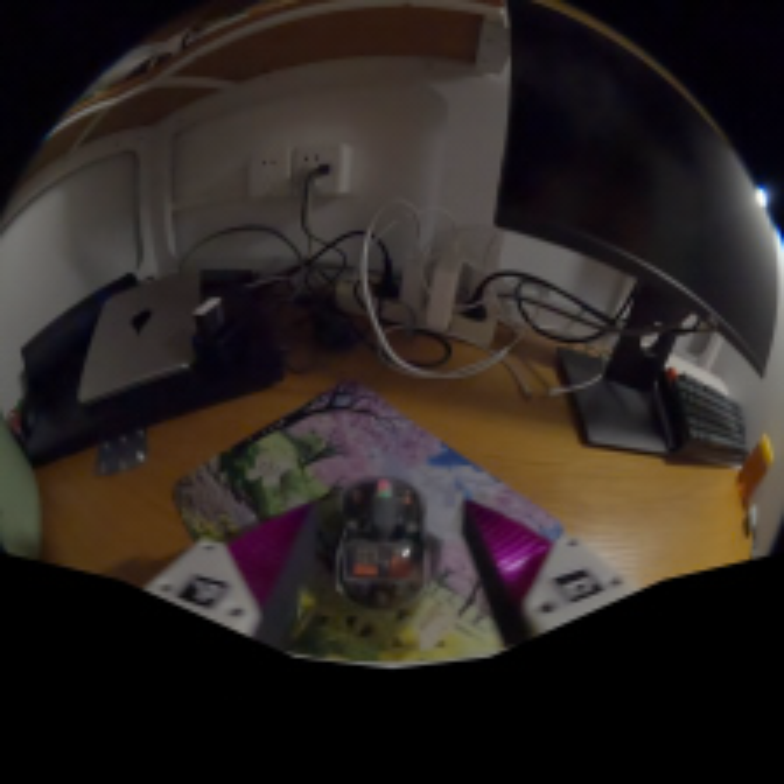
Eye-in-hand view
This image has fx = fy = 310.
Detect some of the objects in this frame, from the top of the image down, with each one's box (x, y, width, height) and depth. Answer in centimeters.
- white wall socket: [290, 144, 64, 52], 35.7 cm
- white wall socket: [248, 147, 42, 53], 37.2 cm
- black cable: [308, 231, 91, 67], 41.0 cm
- colorful mouse pad: [175, 385, 389, 277], 26.9 cm
- transparent computer mouse: [336, 476, 91, 133], 15.8 cm

